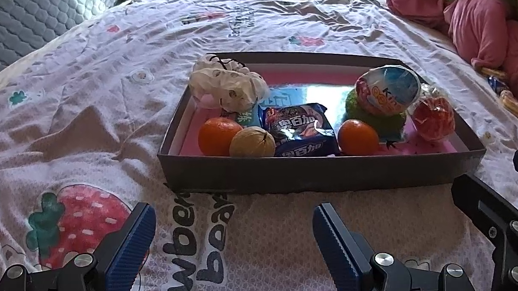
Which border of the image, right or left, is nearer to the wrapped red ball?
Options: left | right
right
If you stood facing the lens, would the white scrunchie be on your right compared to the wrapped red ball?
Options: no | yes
yes
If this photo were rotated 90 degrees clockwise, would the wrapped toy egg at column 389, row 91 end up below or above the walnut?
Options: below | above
below
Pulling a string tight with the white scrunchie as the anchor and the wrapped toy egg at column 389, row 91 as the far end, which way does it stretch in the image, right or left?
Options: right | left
right
